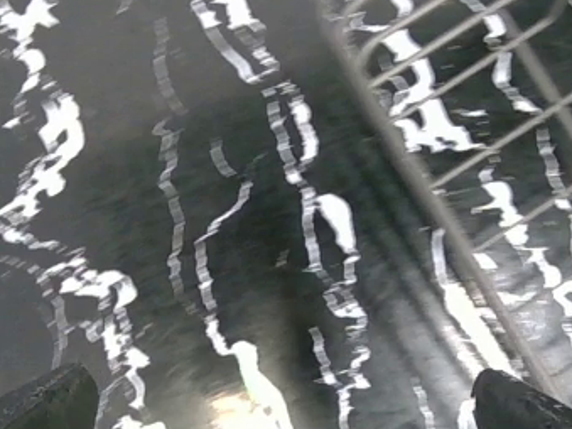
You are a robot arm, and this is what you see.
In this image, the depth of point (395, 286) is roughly 11.0 in.
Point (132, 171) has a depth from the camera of 11.4 in.
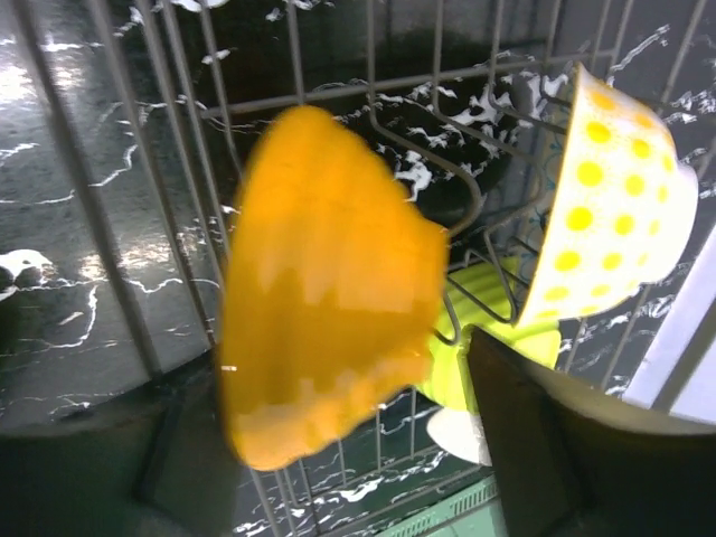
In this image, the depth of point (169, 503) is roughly 2.9 in.
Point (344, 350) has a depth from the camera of 4.7 in.
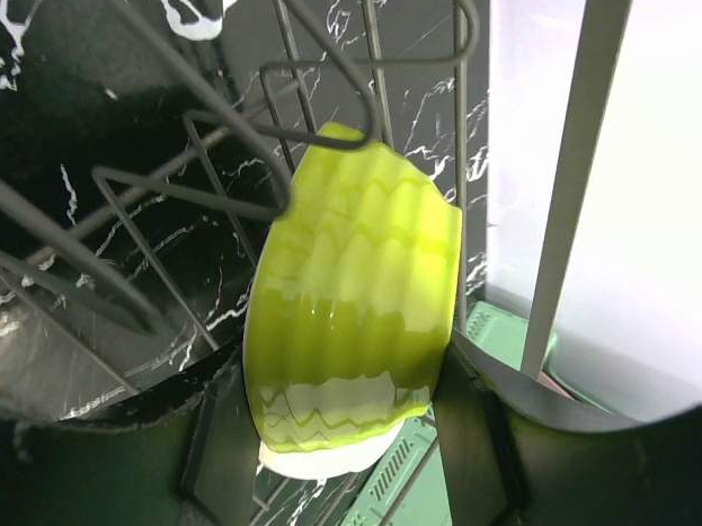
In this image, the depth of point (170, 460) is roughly 2.5 in.
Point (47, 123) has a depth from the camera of 4.7 in.
